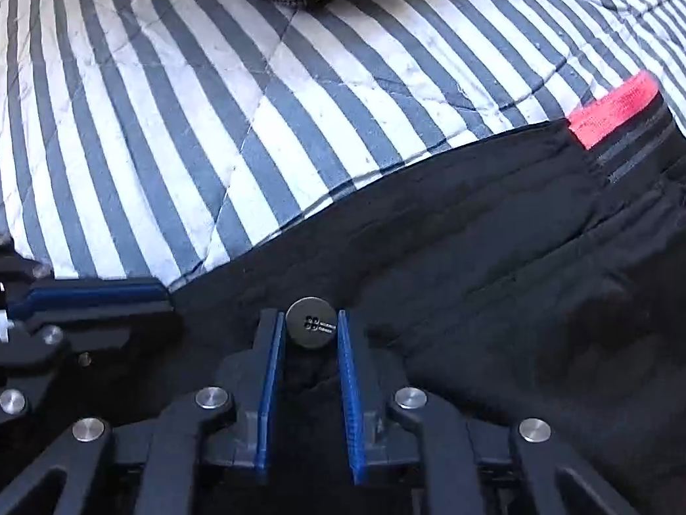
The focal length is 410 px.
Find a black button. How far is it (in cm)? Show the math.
Position in the image: (311, 319)
Endpoints: (311, 296), (311, 350)
Size in pixels = 350 - 296 = 54 px
Real size ~ 1.7 cm
Depth = focal length * real size / size in pixels = 410 * 1.7 / 54 = 12.9 cm
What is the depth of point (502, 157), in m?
0.14
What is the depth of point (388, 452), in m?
0.06
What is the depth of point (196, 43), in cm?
18.2
